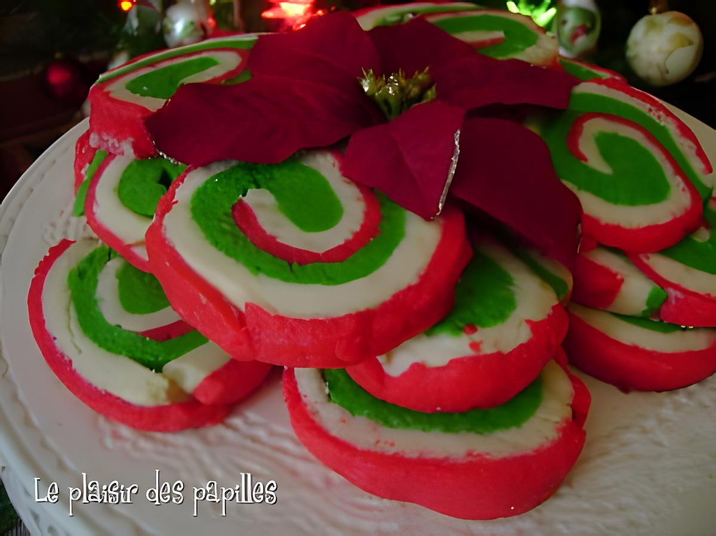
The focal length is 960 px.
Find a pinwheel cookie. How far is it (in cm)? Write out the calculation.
Location: (301, 262)
Opposite edges: (146, 236), (452, 285)
Size in the image = sqrt((452 - 146)**2 + (285 - 236)**2) = 310 px
True size ~ 5.9 cm
Distance = focal length * true size / size in the image = 960 * 5.9 / 310 = 18.3 cm
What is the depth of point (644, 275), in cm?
20.4
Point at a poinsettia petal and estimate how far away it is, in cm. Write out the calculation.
Location: (255, 121)
Opposite edges: (148, 129), (378, 112)
Size in the image = sqrt((378 - 148)**2 + (129 - 112)**2) = 231 px
True size ~ 4.7 cm
Distance = focal length * true size / size in the image = 960 * 4.7 / 231 = 19.5 cm
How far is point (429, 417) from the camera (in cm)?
18.7
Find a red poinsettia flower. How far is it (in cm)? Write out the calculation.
Location: (379, 145)
Opposite edges: (182, 87), (548, 155)
Size in the image = sqrt((548 - 182)**2 + (155 - 87)**2) = 372 px
True size ~ 7.6 cm
Distance = focal length * true size / size in the image = 960 * 7.6 / 372 = 19.6 cm
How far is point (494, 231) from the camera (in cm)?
20.1
